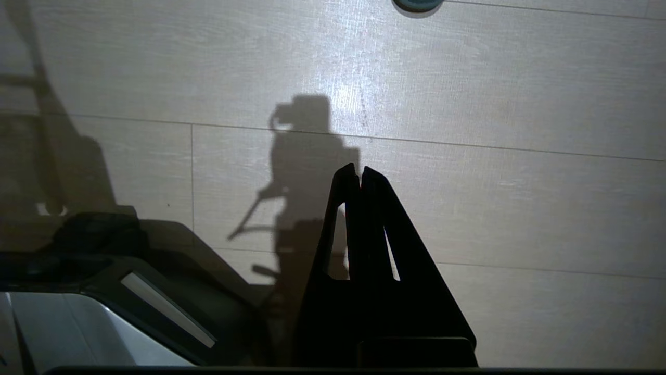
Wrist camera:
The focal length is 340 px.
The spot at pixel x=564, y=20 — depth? 47.3 cm
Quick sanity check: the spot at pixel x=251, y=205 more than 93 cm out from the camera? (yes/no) no
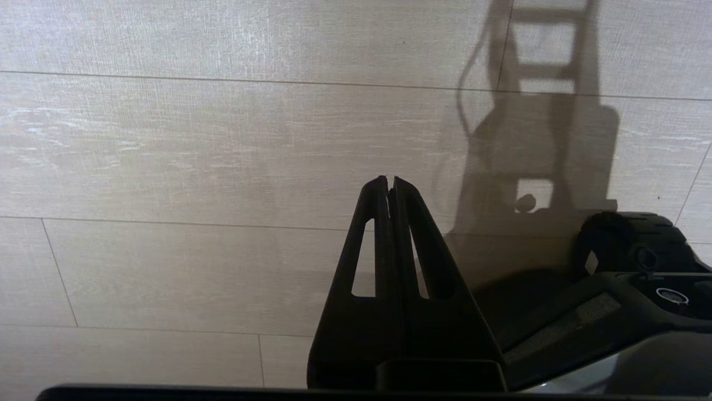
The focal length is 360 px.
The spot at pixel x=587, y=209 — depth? 50.2 cm
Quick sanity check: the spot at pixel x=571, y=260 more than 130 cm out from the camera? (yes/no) no
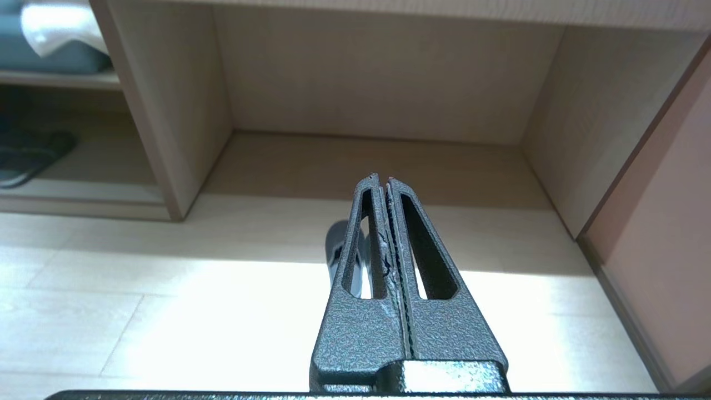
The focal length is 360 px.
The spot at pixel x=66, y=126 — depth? 128.4 cm
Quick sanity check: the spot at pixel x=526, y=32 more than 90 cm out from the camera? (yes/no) yes
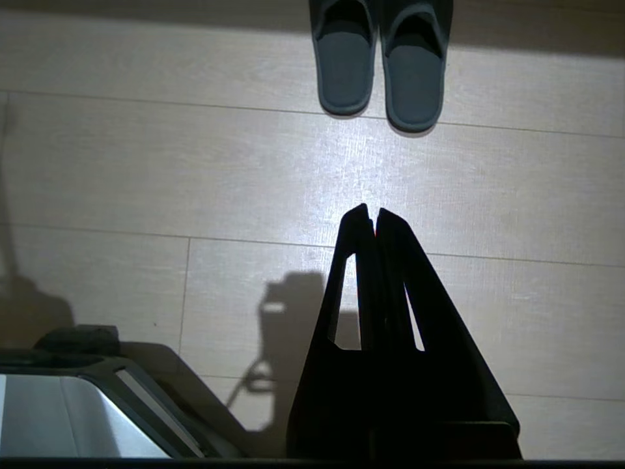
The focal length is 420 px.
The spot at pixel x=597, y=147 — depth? 61.0 cm
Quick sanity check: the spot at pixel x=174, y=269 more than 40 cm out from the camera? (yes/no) yes
